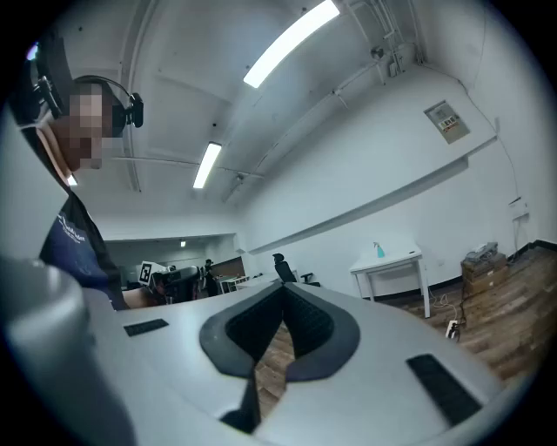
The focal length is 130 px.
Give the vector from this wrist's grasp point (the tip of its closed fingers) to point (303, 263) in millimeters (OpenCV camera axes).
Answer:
(432, 818, 2420)

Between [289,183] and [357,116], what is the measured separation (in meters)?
1.670

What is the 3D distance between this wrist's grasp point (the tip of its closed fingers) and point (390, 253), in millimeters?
1872

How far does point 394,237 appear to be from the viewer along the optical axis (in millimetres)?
1435

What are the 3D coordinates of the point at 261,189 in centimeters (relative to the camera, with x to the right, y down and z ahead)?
(-50.8, -75.5, 320.6)

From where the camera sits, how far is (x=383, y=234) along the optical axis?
1.543 m

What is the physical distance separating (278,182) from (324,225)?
134.4cm

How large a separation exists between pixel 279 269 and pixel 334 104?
289.9 centimetres

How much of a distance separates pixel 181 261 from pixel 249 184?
5148mm

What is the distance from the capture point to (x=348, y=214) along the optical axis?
1.908 m

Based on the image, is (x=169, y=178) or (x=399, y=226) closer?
(x=399, y=226)

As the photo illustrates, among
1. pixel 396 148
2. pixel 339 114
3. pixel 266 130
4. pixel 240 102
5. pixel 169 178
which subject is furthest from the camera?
pixel 169 178

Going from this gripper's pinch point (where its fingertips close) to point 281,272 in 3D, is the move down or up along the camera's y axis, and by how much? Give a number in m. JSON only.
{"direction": "down", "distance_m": 0.826}

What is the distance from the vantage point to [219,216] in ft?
11.910

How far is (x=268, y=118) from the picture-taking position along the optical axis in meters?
1.921

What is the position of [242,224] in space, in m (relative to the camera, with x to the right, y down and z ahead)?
(-1.200, 0.138, 3.894)

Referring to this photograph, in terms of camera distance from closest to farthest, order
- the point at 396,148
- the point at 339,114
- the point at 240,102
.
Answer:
1. the point at 396,148
2. the point at 240,102
3. the point at 339,114

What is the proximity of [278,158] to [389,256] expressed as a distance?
102.67 inches

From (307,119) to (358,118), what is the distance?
2.692 feet

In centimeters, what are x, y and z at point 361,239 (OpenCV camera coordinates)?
(117.8, 28.7, 176.5)

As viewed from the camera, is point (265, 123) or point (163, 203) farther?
point (163, 203)

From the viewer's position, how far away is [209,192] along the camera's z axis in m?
3.420

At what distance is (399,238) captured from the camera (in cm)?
139.5

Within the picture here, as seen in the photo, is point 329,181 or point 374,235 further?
point 329,181

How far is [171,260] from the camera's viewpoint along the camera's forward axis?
4844 mm

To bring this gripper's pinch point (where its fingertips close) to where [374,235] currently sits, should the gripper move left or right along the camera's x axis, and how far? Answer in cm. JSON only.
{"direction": "right", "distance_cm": 131.7}

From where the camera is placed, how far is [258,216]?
130.32 inches
